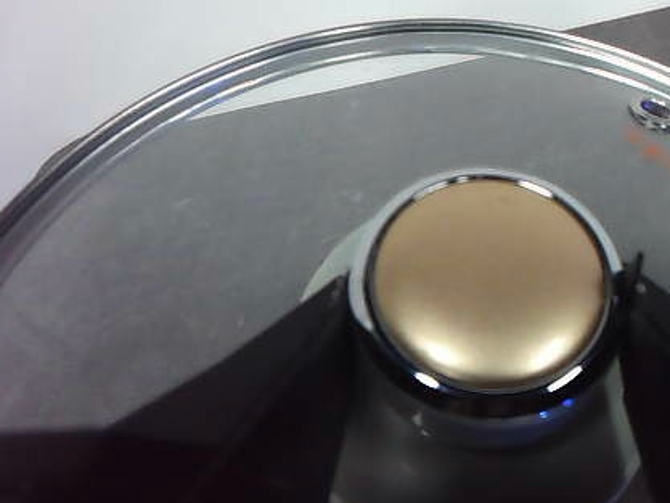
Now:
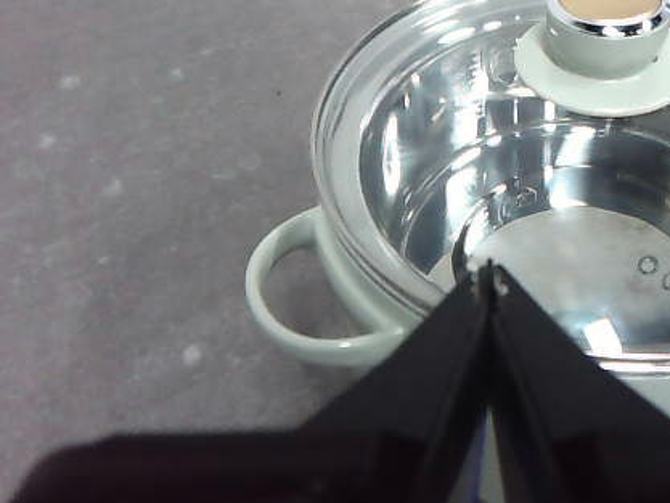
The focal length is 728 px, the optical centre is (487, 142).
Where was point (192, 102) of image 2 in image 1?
hidden
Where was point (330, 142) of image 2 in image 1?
hidden
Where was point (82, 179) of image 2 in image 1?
hidden
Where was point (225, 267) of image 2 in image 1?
hidden
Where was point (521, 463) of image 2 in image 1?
on the gripper
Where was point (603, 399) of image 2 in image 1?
on the gripper
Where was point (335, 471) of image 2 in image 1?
on the gripper
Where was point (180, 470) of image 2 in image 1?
on the gripper
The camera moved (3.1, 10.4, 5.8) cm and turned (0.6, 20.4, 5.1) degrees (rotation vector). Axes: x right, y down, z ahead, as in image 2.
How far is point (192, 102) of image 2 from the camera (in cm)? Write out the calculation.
Match in image 1: hidden, so can't triangulate
Depth ≈ 53.7 cm
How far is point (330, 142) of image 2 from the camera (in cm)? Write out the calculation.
Match in image 1: hidden, so can't triangulate
Depth ≈ 30.1 cm
